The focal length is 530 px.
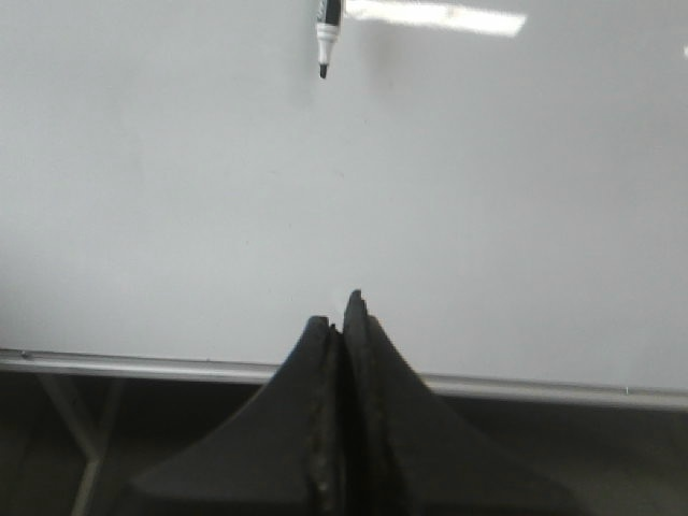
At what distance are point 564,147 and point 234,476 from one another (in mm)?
373

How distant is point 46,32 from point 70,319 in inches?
7.96

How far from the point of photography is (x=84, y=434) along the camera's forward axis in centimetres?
93.3

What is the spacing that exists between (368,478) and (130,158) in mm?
335

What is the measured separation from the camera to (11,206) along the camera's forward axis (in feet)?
1.212

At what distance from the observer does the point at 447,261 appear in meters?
0.402

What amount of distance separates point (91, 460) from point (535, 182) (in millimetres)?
955

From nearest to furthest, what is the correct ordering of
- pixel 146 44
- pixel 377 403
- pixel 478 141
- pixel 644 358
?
pixel 377 403
pixel 146 44
pixel 478 141
pixel 644 358

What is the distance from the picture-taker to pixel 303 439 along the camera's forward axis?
7.0cm

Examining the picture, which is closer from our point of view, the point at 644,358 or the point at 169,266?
the point at 169,266

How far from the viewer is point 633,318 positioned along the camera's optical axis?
429mm

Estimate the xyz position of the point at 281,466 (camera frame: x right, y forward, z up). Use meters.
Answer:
(-0.007, 0.062, -0.027)

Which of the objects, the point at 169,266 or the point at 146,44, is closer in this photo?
the point at 146,44

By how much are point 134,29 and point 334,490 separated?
13.57 inches

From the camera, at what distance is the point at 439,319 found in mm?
418

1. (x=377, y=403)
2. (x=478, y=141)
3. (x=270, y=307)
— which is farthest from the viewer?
(x=270, y=307)

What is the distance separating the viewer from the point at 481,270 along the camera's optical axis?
40.6 cm

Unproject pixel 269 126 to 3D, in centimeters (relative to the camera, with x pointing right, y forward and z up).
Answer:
(-5.2, 36.2, 7.4)

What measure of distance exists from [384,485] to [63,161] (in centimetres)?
36.4

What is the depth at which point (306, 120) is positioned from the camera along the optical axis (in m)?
0.362

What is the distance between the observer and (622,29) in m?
0.355

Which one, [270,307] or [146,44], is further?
[270,307]

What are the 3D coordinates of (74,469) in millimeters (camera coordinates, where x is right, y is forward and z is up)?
(-471, 926, -410)
